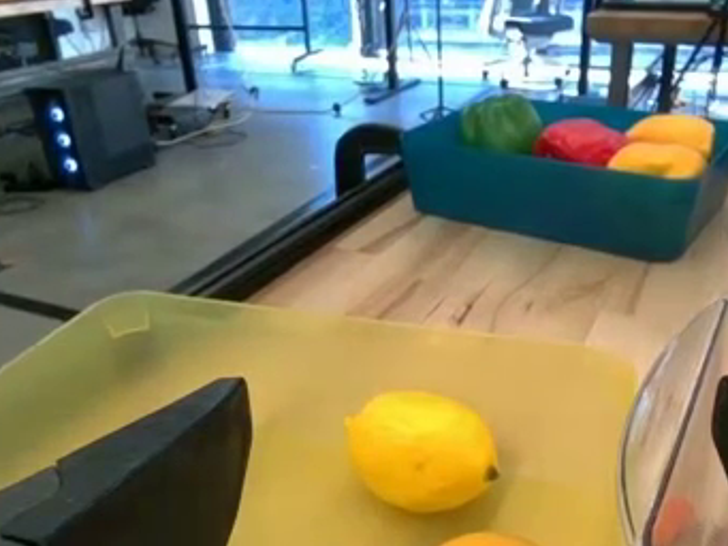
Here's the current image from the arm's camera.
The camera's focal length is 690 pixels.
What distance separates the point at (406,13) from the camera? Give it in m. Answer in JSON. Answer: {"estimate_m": 4.87}
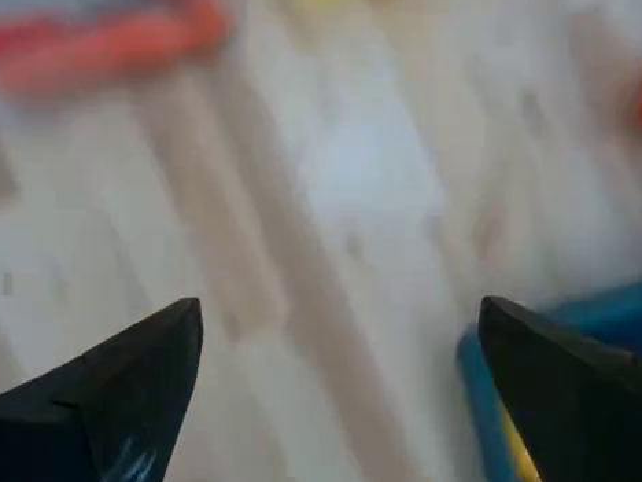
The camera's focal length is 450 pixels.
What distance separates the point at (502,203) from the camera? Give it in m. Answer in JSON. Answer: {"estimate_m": 0.32}
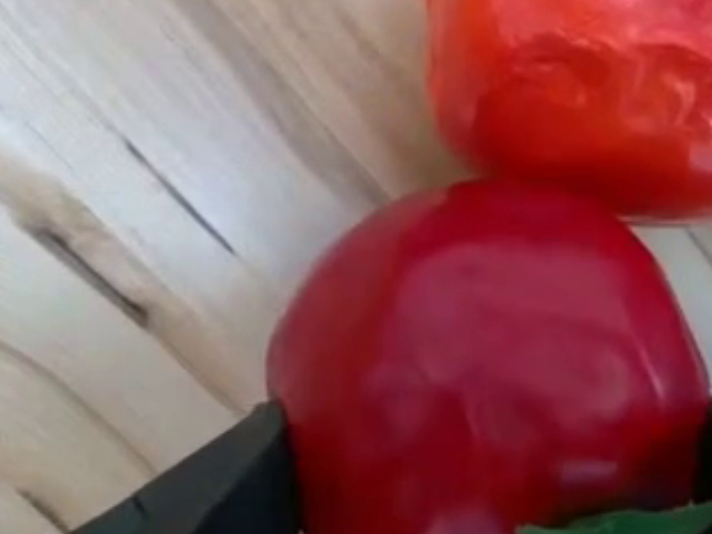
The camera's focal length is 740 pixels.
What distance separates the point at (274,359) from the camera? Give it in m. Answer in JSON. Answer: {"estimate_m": 0.11}
